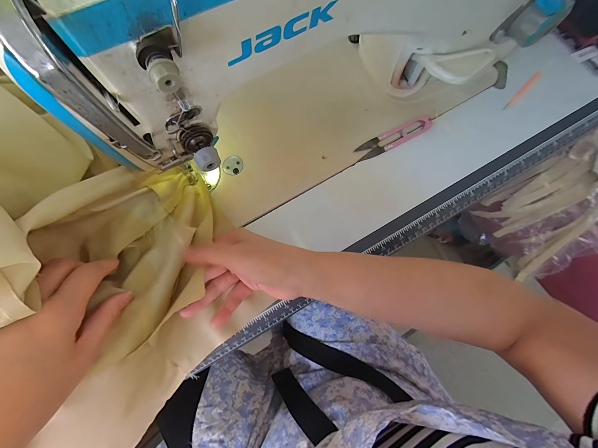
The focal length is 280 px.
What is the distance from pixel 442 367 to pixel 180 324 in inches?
20.20

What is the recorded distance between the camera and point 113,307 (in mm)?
221

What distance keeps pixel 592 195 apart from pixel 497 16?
0.424m

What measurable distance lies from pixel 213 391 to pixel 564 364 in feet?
1.333

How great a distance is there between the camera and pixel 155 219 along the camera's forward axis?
29.7 centimetres

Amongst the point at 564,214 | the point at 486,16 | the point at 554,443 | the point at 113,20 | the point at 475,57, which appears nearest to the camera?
the point at 113,20

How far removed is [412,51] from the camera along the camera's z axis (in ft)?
0.869

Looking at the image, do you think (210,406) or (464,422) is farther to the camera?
(210,406)

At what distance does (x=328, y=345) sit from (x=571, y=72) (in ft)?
1.670

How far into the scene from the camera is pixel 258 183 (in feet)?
1.106

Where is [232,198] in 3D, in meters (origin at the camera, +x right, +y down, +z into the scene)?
(-0.079, -0.030, 0.329)

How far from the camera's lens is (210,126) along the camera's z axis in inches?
8.46

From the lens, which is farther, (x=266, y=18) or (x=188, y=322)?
(x=188, y=322)

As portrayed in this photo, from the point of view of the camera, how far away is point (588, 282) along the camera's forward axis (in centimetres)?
53.5

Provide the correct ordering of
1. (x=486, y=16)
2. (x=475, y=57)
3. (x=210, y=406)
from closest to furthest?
(x=486, y=16) → (x=475, y=57) → (x=210, y=406)

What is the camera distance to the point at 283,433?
35.1 centimetres

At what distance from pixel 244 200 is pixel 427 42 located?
24.1 centimetres

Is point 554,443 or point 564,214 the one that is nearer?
point 554,443

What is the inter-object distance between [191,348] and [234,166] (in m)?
0.208

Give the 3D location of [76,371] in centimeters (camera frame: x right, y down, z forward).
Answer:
(-14.4, 9.6, 18.0)

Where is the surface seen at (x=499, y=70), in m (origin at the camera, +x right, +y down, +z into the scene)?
(0.260, -0.199, 0.360)

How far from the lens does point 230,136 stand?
34.2 centimetres

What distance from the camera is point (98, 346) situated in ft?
0.651
